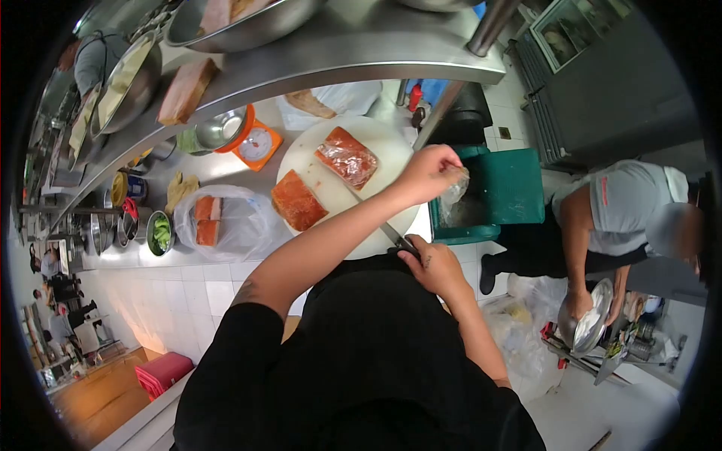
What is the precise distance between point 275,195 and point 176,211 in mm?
385

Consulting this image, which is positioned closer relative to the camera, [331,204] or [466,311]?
[466,311]

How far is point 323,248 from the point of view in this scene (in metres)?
0.354

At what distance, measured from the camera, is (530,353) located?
1.014 metres

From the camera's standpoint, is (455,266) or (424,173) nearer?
(424,173)

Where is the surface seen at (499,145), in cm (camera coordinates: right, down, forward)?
(103.5, -64.6, 144.8)

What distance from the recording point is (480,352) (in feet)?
1.147

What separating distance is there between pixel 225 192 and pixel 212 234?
0.143 m

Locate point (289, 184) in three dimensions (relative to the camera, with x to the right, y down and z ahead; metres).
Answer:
(-0.165, -0.107, 0.503)

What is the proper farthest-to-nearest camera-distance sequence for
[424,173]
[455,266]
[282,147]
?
[282,147], [455,266], [424,173]

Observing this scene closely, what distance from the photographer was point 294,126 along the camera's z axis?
0.554m

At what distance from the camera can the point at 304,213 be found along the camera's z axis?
517 mm

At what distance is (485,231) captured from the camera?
64.6 centimetres

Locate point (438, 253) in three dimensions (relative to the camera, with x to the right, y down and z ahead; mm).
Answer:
(141, 40, 415)

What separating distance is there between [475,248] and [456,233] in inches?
33.56

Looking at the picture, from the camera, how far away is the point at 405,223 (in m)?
0.534

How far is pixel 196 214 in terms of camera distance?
0.637 m

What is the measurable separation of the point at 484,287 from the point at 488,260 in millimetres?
219

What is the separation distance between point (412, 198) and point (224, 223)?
618 millimetres

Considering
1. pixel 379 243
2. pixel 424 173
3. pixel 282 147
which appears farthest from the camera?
pixel 282 147

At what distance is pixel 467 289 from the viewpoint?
1.312 ft

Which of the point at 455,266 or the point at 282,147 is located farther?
the point at 282,147

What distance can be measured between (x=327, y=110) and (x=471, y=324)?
1.870 ft
